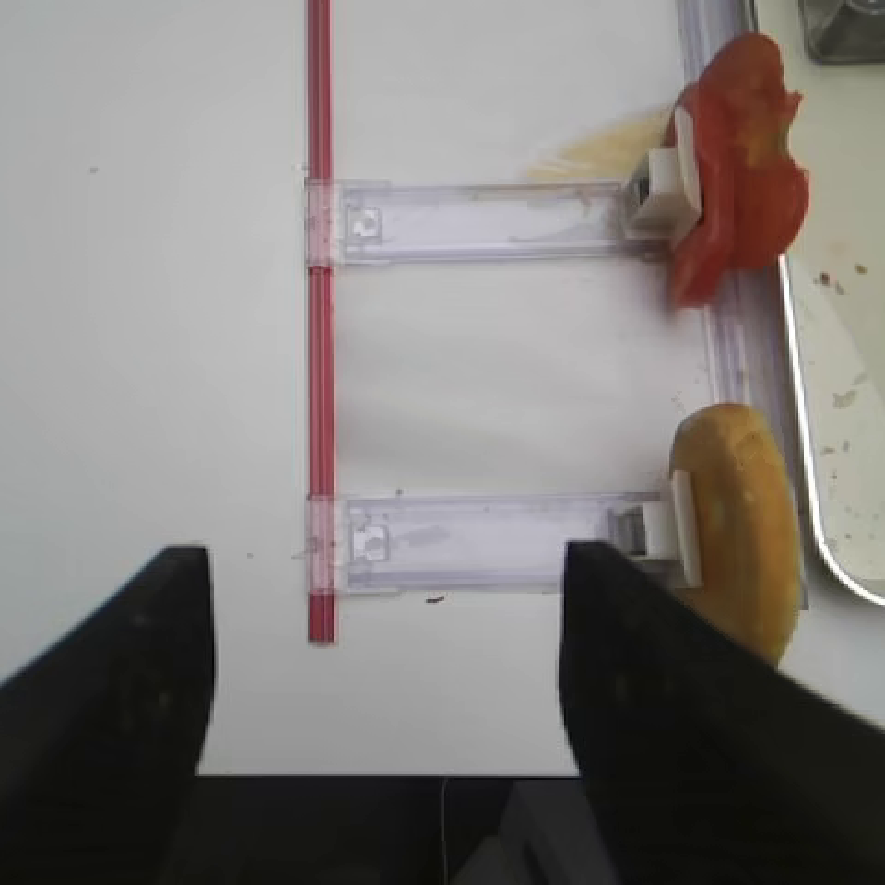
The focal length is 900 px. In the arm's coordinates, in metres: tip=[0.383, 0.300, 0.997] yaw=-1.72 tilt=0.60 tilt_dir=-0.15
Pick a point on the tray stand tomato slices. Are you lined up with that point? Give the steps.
Tray stand tomato slices: at (738, 168)
Going straight down, the gripper lands at: (382, 606)
Error right in the image ≈ 0.136 m
Error up in the image ≈ 0.159 m
Image right, in the arm's axes = (cos(yaw), sin(yaw)) = (cos(-1.72), sin(-1.72)) = (-0.149, -0.989)
Image up, in the arm's axes = (-sin(yaw), cos(yaw)) = (0.989, -0.149)
Move = error right × image right + error up × image up = 0.136 × (-0.149, -0.989) + 0.159 × (0.989, -0.149) = (0.137, -0.158) m
Target = tip + move = (0.383, 0.300) + (0.137, -0.158) = (0.520, 0.142) m
Distance to move = √(0.137² + (-0.158)²) = 0.209 m
Lined up (within 0.02 m)? 0.209 ≥ 0.02, so no
